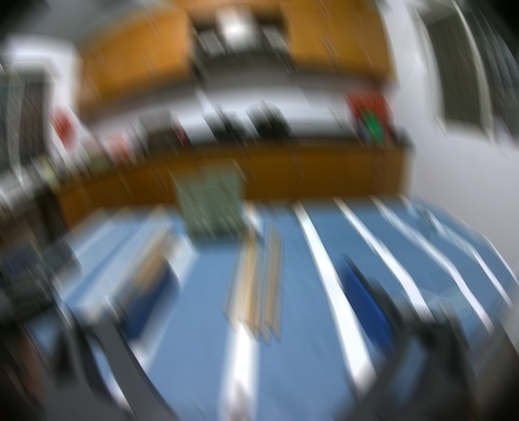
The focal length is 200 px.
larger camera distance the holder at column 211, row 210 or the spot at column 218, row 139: spot at column 218, row 139
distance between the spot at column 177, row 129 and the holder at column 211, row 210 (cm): 190.2
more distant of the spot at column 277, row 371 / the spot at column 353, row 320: spot at column 353, row 320
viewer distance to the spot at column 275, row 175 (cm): 154.1
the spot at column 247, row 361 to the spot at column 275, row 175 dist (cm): 144.9
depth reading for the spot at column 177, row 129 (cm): 188.9
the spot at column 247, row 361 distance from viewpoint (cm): 17.0
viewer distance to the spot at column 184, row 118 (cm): 185.2
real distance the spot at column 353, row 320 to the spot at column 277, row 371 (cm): 11.7
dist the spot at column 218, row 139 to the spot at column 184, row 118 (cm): 57.6
